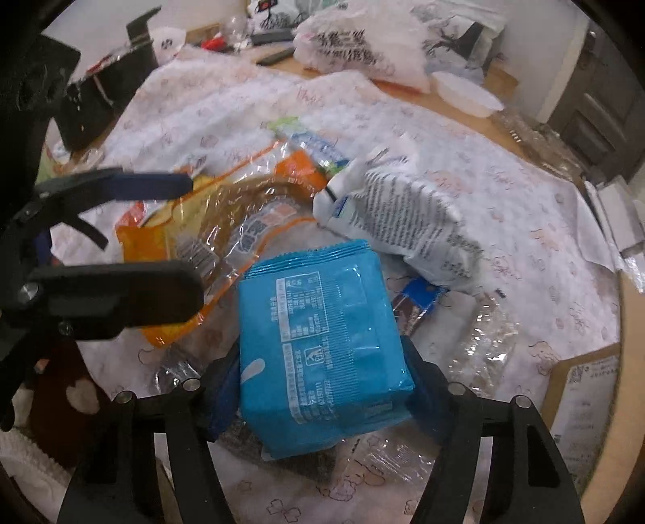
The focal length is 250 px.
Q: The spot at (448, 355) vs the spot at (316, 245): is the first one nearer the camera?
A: yes
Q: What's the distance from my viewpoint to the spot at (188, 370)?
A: roughly 13cm
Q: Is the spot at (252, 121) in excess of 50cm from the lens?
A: no
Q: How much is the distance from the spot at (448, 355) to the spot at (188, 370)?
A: roughly 17cm
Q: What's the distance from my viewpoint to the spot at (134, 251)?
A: roughly 11cm
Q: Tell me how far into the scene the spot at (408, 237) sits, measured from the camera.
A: roughly 15cm
